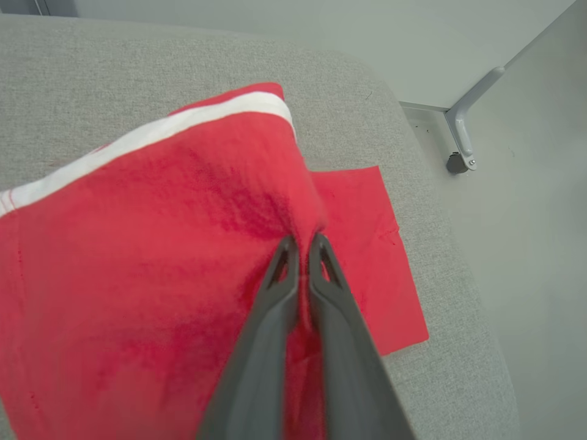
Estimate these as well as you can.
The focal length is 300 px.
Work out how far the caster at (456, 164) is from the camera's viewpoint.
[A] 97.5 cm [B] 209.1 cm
A
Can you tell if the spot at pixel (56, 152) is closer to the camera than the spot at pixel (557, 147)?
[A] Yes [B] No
A
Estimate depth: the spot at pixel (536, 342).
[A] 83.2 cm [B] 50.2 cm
A
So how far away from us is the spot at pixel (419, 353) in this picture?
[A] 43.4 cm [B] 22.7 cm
B
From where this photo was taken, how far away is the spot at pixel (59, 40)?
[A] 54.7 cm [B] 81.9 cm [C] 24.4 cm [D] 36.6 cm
C
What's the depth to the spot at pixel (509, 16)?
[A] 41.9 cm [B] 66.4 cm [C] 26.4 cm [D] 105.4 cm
B
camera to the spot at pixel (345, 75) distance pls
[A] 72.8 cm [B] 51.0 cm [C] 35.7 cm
C
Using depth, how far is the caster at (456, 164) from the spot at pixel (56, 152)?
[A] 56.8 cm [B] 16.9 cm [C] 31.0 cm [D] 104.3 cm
D
